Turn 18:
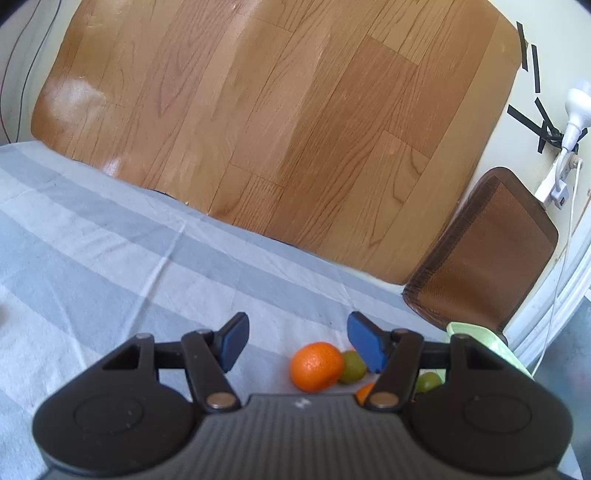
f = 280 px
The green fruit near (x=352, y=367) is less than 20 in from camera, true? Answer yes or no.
yes
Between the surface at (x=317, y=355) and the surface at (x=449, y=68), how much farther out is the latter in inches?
5.2 in
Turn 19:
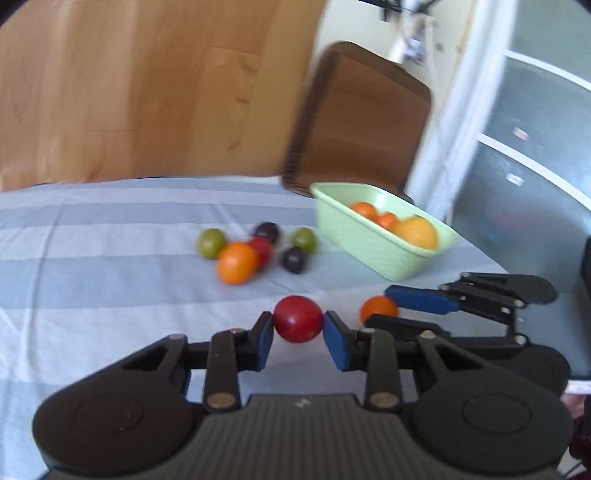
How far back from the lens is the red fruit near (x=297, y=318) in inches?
5.7 in
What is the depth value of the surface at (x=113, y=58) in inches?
9.6 in
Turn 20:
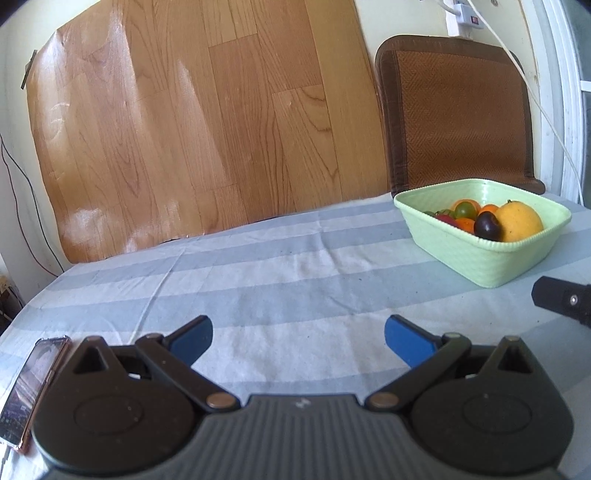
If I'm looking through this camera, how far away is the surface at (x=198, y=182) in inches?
18.4 in
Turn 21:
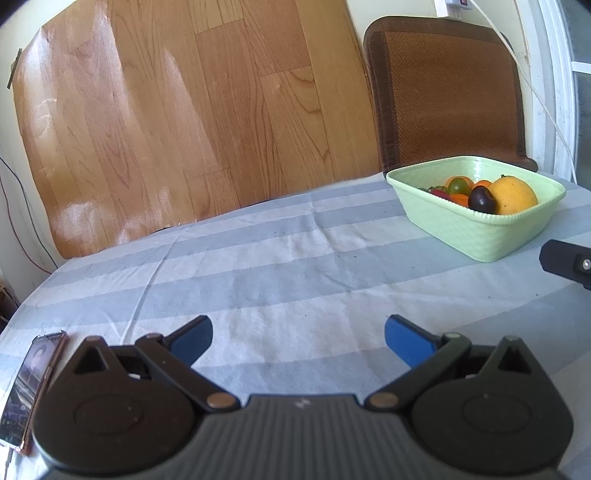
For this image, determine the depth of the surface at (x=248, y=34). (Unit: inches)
13.4 in
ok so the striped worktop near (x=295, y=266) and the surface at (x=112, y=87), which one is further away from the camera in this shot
the surface at (x=112, y=87)
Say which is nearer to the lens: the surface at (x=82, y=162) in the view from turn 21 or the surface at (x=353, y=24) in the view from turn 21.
the surface at (x=353, y=24) in the view from turn 21
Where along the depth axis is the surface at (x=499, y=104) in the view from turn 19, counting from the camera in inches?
19.3 in
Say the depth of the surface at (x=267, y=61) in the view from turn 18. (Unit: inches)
11.9 in
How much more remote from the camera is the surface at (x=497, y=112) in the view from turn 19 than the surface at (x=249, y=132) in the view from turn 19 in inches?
2.8 in
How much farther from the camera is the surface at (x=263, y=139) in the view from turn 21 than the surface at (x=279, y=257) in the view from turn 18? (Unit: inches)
3.2 in
